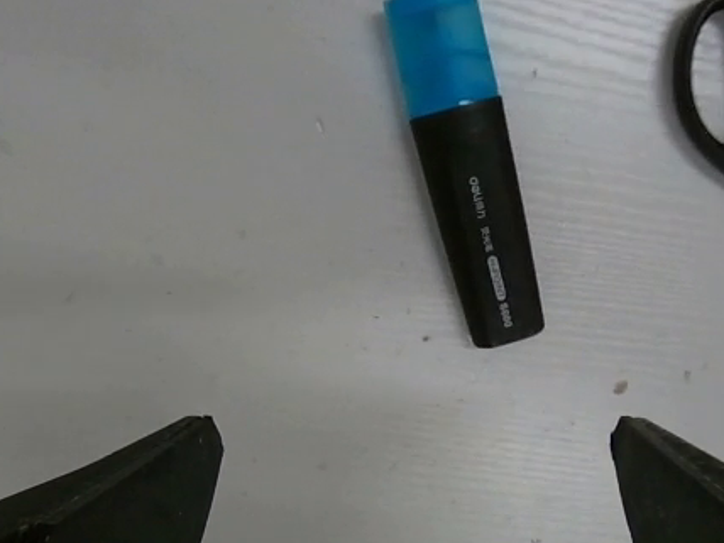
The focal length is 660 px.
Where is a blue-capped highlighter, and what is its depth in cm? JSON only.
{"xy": [438, 34], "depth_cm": 17.7}
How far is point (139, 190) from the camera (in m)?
0.193
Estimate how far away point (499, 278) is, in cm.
20.1
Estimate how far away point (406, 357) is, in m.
0.217
